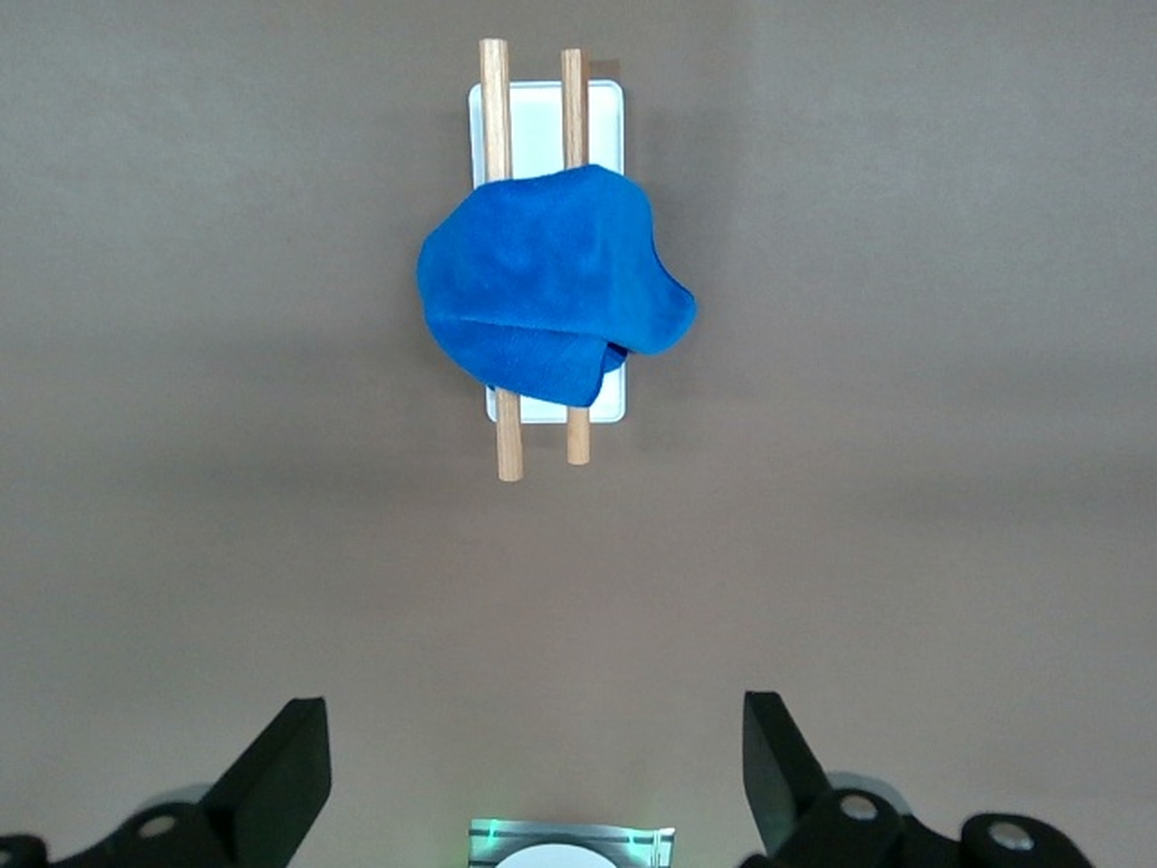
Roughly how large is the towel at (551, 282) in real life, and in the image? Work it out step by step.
Actual size: about 13.1 cm
Edges: (481, 185), (614, 368)
Size in the image = sqrt((614 - 481)^2 + (368 - 185)^2) = 226 px
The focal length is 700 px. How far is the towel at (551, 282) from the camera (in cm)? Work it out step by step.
Distance = focal length * actual size / size in the image = 700 * 13.1 / 226 = 40.6 cm
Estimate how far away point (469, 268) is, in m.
0.378
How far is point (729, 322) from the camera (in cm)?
51.8
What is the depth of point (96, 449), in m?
0.557
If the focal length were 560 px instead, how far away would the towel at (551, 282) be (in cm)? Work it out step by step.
Distance = focal length * actual size / size in the image = 560 * 13.1 / 226 = 32.5 cm
